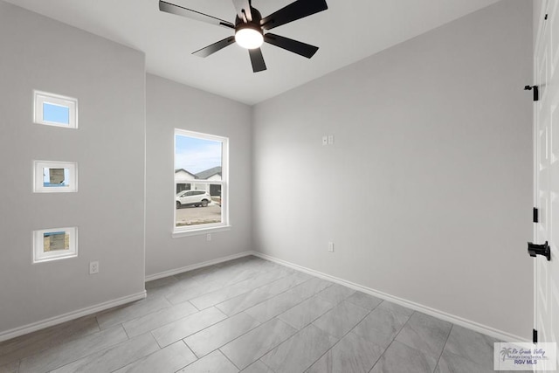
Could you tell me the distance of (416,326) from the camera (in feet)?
7.06

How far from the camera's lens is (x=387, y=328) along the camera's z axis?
2.12 m

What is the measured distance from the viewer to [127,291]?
265cm

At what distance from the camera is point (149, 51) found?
274 centimetres

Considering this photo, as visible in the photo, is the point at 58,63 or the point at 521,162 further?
the point at 58,63

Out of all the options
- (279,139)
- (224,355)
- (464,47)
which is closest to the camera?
(224,355)

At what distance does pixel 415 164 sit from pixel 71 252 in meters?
3.68

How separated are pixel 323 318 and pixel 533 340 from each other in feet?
5.12

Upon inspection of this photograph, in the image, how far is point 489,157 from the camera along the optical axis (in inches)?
79.9

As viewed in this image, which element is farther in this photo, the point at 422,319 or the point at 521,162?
the point at 422,319

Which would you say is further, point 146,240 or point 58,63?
point 146,240

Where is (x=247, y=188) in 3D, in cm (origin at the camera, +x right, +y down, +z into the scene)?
(-62, 3, 448)

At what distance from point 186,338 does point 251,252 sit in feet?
8.24

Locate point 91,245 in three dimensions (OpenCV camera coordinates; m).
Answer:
(-1.98, 0.62, 2.44)

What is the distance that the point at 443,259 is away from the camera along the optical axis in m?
2.28

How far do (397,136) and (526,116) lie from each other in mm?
978

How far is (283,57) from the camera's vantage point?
283 centimetres

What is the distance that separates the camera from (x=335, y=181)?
3.15m

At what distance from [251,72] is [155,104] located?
1460mm

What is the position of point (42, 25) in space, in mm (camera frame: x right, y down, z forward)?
(-2240, -1518, 2188)

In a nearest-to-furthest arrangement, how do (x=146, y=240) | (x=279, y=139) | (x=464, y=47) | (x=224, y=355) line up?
(x=224, y=355), (x=464, y=47), (x=146, y=240), (x=279, y=139)

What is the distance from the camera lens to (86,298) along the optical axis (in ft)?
7.89

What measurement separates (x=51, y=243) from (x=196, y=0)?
2.68m
